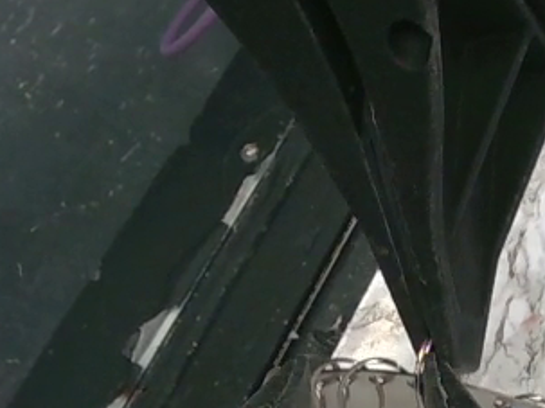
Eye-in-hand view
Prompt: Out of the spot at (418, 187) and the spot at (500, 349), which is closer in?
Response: spot at (418, 187)

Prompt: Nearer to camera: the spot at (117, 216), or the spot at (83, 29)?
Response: spot at (117, 216)

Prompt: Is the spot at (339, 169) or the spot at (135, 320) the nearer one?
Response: spot at (339, 169)

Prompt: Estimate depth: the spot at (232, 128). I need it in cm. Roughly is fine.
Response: 47

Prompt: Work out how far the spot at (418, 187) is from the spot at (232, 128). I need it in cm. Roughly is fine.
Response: 34

